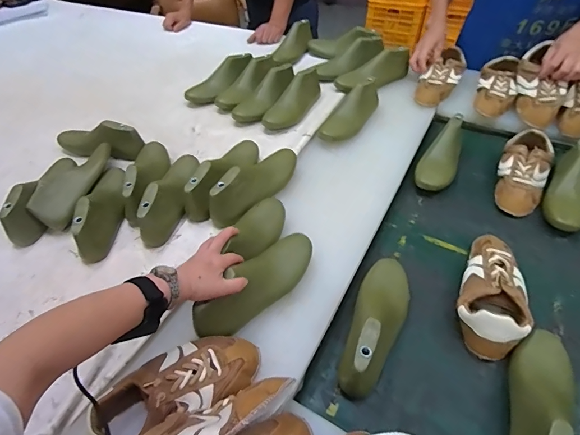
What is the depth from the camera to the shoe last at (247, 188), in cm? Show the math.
Edges: (209, 215), (296, 154)
True span across the view ≈ 21.9 cm
Span in pixels = √((296 - 209)² + (215 - 154)²) = 106 px
Focal length ≈ 370 px
Depth = focal length · true span / span in pixels = 370 · 21.9 / 106 = 76.4 cm
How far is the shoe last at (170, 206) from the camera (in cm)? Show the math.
Edges: (185, 155), (147, 247)
True span across the view ≈ 20.4 cm
Span in pixels = √((185 - 147)² + (247 - 155)²) = 100 px
Depth = focal length · true span / span in pixels = 370 · 20.4 / 100 = 75.5 cm
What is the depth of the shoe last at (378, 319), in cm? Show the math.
Edges: (395, 259), (356, 398)
True span across the view ≈ 23.0 cm
Span in pixels = √((395 - 356)² + (398 - 259)²) = 144 px
Depth = focal length · true span / span in pixels = 370 · 23.0 / 144 = 59.1 cm
